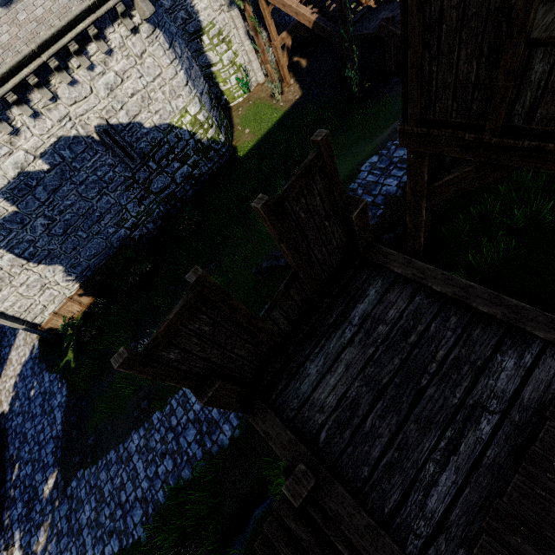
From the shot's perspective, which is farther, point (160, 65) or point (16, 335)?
point (16, 335)

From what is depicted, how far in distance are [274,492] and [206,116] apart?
56.5ft

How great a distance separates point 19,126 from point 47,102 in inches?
55.3

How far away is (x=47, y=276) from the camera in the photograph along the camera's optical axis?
44.8 ft

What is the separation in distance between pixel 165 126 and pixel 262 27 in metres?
12.0

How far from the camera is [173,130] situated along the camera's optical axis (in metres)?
14.7

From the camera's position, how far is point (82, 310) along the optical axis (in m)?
15.4

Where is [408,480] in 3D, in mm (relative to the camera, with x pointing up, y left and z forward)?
(-2221, -1426, 3031)

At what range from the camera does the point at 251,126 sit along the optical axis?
18469 mm

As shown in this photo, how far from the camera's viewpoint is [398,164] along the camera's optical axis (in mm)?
8148

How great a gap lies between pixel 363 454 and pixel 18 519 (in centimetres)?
1467

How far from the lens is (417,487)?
2.97m

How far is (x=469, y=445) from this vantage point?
2984 mm

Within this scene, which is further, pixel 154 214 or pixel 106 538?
pixel 154 214

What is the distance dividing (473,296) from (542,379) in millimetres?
1102

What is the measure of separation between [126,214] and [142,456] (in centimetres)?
1155

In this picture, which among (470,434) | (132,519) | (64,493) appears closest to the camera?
(470,434)

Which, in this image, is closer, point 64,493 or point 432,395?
point 432,395

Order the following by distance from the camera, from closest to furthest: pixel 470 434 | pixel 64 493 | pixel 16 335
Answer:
pixel 470 434 → pixel 64 493 → pixel 16 335

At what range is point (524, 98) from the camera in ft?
9.46

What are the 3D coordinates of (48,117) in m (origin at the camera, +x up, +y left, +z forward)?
(6.50, 9.28, 11.27)

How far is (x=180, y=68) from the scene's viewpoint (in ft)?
45.4

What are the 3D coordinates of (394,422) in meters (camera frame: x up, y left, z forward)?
(-1.75, -1.40, 3.33)
